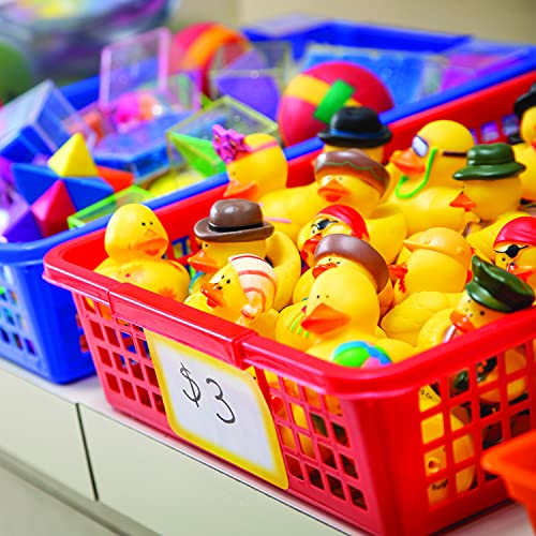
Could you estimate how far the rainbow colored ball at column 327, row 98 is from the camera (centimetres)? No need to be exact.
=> 108 cm
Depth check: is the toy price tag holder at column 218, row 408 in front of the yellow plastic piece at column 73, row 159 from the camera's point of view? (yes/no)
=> Yes
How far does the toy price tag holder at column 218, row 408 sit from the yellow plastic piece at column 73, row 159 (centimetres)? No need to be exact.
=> 27 cm
